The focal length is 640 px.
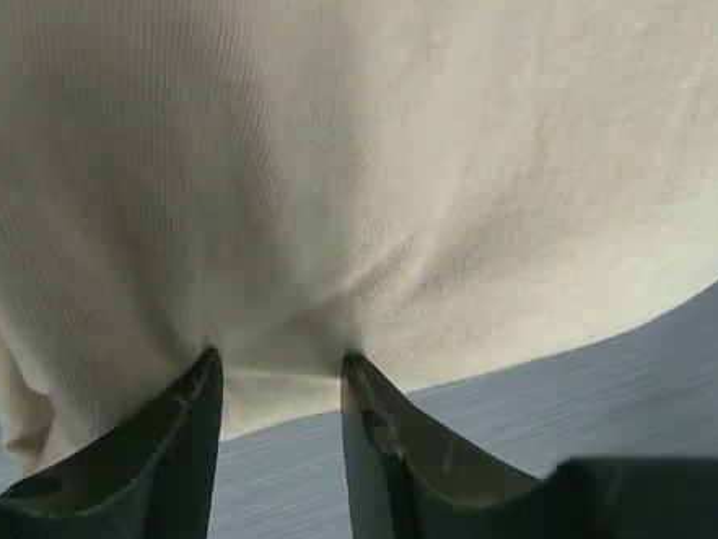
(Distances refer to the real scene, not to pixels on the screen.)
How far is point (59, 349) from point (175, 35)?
63 mm

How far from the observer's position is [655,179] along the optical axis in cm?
17.3

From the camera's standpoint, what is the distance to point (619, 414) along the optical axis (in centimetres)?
28.0

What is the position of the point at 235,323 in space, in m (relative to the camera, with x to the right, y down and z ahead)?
(-0.028, 0.012, 0.142)

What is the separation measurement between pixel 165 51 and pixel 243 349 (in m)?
0.069

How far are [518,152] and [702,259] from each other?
83mm

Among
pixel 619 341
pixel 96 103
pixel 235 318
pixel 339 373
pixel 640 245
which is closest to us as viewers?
pixel 96 103

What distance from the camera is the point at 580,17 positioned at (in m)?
0.142

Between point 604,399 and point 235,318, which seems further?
point 604,399

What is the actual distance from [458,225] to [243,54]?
0.069 m

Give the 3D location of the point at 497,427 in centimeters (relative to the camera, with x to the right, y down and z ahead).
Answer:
(5.0, 5.8, 23.9)

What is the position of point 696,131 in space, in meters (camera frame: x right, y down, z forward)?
(0.085, -0.035, 0.170)

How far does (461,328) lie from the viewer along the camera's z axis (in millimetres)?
173

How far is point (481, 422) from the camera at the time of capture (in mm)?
232

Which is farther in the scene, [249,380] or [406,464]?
[249,380]

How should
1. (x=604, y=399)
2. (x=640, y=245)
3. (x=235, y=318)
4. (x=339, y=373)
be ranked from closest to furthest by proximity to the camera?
(x=235, y=318), (x=339, y=373), (x=640, y=245), (x=604, y=399)

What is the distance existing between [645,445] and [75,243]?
0.940 ft

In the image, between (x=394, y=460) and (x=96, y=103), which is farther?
(x=96, y=103)

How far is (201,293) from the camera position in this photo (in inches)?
5.26

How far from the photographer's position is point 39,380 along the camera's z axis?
12.4cm

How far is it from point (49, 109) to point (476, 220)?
9.8 centimetres

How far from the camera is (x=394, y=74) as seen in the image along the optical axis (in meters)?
0.128

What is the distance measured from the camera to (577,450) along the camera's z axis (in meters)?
0.281
